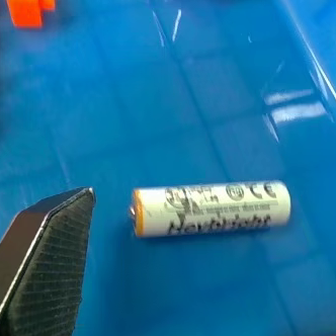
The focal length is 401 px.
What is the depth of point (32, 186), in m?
0.12
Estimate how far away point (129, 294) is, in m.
0.11
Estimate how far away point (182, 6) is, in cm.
15.3
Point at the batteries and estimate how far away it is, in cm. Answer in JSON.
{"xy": [212, 208], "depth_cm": 11.4}
